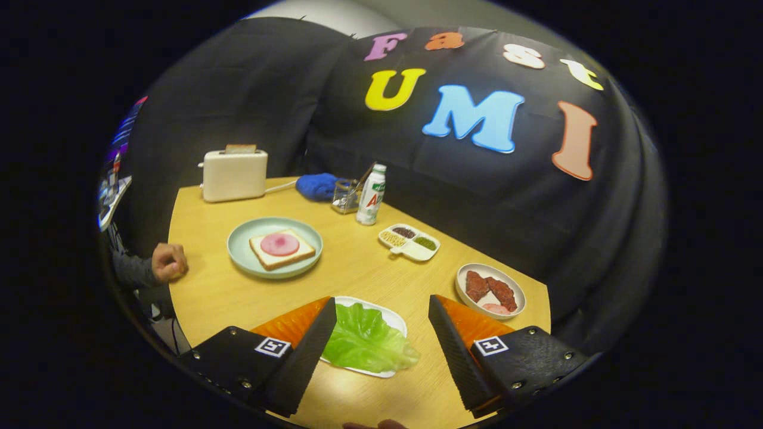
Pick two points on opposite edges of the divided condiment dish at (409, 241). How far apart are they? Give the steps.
Physical size ≈ 15.5 cm
Edge pixels: (382, 230), (434, 255)
Size in the image = √((434 - 382)² + (255 - 230)²) = 58 px
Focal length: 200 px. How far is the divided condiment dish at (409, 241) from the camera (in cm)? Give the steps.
Depth = focal length · physical size / size in the image = 200 · 15.5 / 58 = 53.4 cm
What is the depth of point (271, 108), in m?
0.834
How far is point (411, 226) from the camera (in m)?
0.662
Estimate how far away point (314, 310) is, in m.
0.111
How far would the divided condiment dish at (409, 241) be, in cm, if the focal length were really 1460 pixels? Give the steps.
Depth = focal length · physical size / size in the image = 1460 · 15.5 / 58 = 390.2 cm
